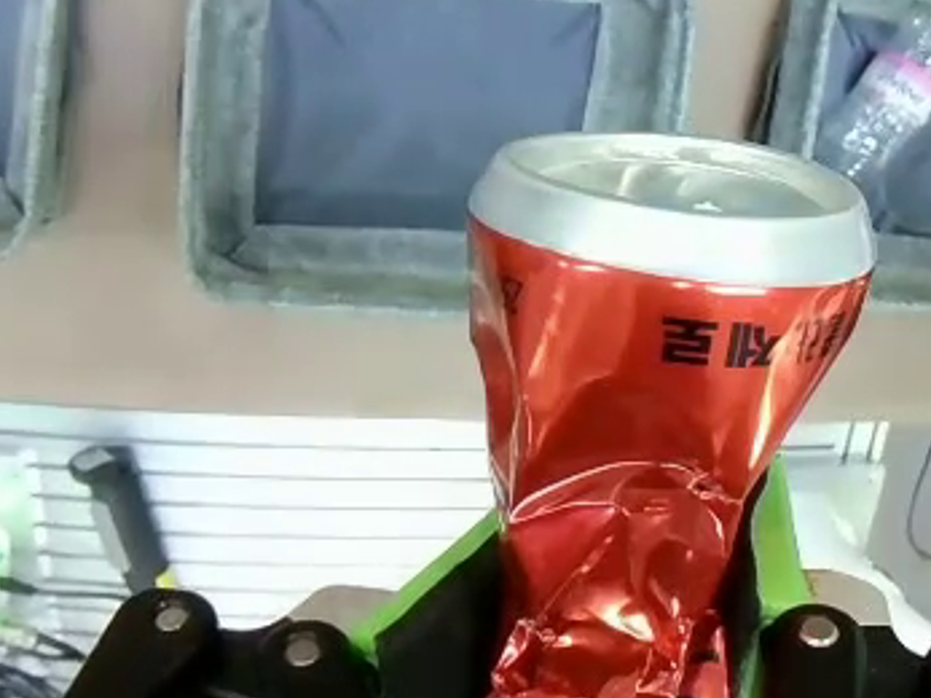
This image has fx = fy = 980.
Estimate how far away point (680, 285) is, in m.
0.110
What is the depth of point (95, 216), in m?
0.565
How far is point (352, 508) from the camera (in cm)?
83.1
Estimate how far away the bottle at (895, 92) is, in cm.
66.6
